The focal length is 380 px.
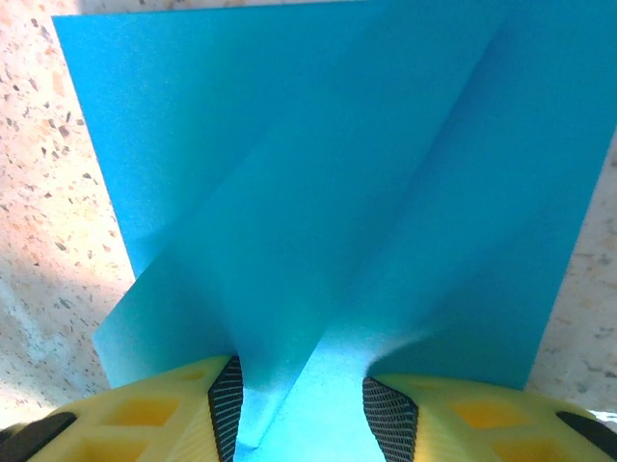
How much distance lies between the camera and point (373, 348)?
3.13 inches

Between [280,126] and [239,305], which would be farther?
[239,305]

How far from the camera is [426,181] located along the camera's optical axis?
0.197 ft

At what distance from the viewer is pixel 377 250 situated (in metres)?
0.069

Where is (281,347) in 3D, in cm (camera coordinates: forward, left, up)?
(8.7, 0.7, -2.6)

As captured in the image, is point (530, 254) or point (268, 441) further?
point (268, 441)

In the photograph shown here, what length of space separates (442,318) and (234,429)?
5.5 cm

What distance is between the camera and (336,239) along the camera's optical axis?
0.069 metres

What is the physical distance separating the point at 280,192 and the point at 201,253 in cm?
2.4

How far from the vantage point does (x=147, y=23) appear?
6.1cm

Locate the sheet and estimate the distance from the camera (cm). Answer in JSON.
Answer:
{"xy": [337, 173], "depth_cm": 6.4}

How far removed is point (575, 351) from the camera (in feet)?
0.232

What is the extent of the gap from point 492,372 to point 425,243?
31 mm

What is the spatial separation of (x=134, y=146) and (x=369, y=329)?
0.060 metres

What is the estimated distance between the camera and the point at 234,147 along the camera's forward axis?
0.220 ft

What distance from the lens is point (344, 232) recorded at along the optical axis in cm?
6.8

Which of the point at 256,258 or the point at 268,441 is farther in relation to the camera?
the point at 268,441

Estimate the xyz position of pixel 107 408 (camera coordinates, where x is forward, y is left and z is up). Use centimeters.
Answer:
(6.5, 3.5, -3.0)
